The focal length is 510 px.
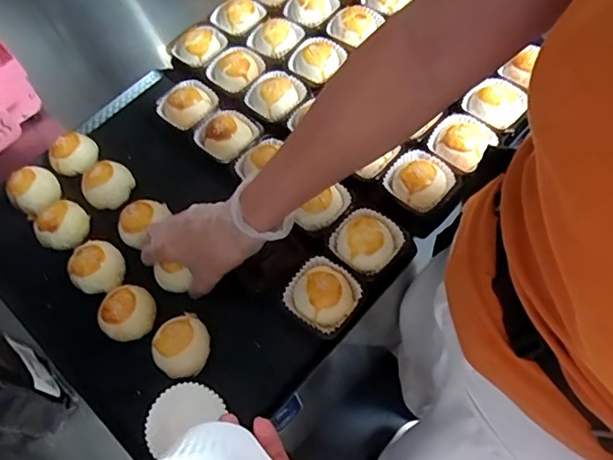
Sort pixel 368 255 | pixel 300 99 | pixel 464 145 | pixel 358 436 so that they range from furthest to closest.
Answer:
pixel 358 436
pixel 300 99
pixel 464 145
pixel 368 255

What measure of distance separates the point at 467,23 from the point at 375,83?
7.7 centimetres

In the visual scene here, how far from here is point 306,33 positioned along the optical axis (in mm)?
705

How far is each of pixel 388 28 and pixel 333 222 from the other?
0.819ft

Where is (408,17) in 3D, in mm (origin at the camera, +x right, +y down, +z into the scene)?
(68, -142, 343)

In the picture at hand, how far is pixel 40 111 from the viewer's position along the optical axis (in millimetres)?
740

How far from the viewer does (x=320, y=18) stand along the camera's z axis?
0.72 metres

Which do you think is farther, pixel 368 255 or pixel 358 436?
pixel 358 436

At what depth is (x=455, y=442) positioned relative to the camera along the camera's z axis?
0.50 metres

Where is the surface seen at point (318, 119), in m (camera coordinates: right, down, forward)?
(0.009, -0.088, 0.406)

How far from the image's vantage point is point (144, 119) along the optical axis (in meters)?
0.69

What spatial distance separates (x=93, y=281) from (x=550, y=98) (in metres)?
0.47

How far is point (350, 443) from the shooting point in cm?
125.2

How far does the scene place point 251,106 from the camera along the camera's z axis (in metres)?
0.66

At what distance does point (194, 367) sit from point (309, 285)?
13.9 centimetres

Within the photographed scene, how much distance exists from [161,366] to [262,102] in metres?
0.33

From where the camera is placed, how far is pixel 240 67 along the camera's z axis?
0.67m

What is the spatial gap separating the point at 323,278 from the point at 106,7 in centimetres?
73.0

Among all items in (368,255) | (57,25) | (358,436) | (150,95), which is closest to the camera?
(368,255)

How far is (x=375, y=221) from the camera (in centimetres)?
54.5

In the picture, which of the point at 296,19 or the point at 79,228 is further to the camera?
the point at 296,19

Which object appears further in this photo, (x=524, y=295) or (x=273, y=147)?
(x=273, y=147)

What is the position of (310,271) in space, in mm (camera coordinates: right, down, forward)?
(4, 43, 529)
